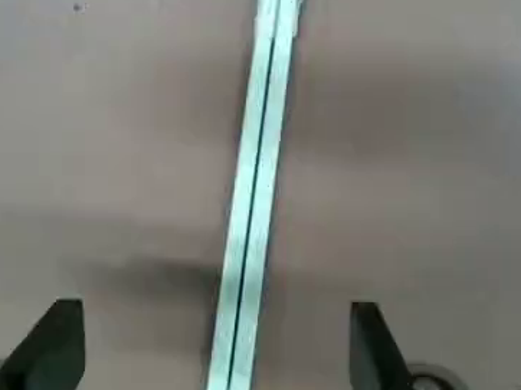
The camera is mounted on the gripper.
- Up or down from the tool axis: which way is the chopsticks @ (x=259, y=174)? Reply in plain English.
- For pointing at the chopsticks @ (x=259, y=174), the required vertical shift in gripper coordinates is up.
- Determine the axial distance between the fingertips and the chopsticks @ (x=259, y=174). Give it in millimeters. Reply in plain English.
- The forward distance from the fingertips along the approach axis to the chopsticks @ (x=259, y=174) is 35 millimeters.
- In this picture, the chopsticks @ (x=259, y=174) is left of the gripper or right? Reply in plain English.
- To grasp the chopsticks @ (x=259, y=174), the jaws have to slide right.
